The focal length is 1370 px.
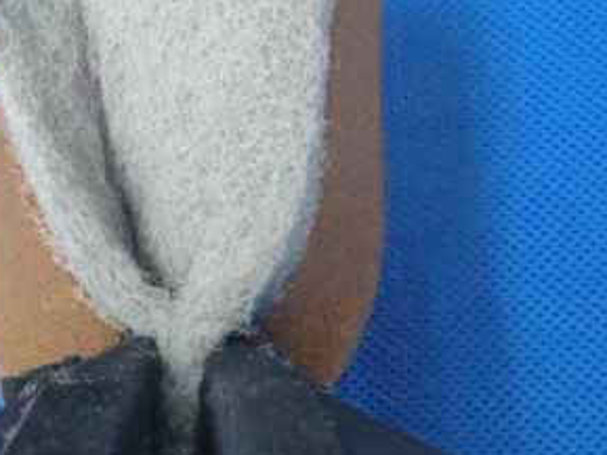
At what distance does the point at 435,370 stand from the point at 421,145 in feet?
0.107

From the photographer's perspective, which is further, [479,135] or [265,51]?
[479,135]

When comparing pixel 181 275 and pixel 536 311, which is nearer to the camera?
pixel 181 275

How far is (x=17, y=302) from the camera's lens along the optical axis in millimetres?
160

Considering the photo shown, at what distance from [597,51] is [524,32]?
1.1 cm

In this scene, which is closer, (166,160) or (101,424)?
(101,424)

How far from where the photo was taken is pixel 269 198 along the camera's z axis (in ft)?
0.508

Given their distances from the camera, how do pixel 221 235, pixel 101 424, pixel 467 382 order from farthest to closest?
1. pixel 467 382
2. pixel 221 235
3. pixel 101 424

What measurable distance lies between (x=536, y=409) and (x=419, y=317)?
0.020m

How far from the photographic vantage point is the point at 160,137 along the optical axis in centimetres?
16.1

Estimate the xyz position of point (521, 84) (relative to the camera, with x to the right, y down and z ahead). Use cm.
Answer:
(3.1, -2.0, 20.1)

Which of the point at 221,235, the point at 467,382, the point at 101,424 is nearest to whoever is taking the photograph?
the point at 101,424

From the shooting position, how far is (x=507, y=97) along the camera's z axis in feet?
0.658

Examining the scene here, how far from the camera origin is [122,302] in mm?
151

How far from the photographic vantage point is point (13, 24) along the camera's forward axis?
0.525 feet

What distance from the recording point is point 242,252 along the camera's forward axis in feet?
0.498

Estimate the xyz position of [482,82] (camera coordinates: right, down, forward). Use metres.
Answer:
(0.026, -0.021, 0.201)

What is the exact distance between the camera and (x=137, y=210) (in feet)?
0.526

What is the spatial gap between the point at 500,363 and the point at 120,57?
68mm

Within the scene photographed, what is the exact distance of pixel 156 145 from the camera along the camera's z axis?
6.33 inches

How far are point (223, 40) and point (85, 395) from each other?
2.22 inches

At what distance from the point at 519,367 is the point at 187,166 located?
0.193 ft

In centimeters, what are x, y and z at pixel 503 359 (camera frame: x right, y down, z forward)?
(2.7, 1.8, 18.9)
